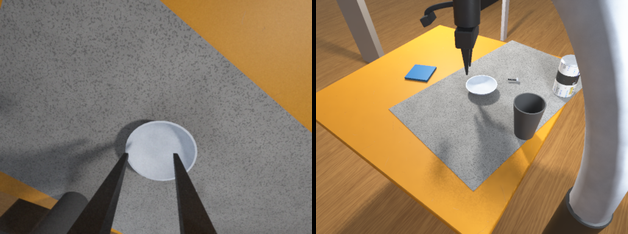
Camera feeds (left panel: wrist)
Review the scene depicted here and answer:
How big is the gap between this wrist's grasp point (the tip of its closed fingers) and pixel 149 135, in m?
0.083

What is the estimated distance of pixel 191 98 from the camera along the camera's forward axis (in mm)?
229

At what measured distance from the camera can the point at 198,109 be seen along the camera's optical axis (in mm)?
234

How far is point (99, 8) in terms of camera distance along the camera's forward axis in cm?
19.2

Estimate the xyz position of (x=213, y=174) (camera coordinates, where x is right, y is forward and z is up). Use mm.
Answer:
(100, 279, -99)

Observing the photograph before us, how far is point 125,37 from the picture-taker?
0.667 feet

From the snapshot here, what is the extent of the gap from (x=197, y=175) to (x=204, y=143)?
6.7cm

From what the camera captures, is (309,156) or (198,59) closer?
(198,59)

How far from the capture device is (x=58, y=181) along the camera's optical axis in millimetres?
310

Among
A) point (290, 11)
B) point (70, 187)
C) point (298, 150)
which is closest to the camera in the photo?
point (290, 11)

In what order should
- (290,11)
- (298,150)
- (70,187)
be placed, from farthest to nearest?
(70,187) > (298,150) > (290,11)

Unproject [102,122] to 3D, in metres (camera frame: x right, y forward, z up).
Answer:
(-0.086, 0.253, -0.009)

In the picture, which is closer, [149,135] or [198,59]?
[198,59]

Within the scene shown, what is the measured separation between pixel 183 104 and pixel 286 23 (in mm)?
153

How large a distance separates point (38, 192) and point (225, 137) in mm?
379

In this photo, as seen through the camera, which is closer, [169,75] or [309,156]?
[169,75]

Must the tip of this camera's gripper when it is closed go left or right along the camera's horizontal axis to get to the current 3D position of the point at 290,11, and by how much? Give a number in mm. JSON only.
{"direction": "right", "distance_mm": 161}

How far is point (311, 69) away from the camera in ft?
0.675

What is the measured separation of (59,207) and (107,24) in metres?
0.307

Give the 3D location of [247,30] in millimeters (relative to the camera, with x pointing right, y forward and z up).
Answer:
(111, 193, 105)

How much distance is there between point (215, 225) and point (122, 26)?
1.304ft

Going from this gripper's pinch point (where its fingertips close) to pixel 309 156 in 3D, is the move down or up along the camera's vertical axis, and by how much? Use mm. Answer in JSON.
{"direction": "down", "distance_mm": 23}

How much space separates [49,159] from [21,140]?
0.056m

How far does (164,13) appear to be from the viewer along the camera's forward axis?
0.190 m

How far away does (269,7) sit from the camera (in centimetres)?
18.3

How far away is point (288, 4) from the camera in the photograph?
0.181m

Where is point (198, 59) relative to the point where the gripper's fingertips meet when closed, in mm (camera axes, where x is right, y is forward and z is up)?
(61, 38, 115)
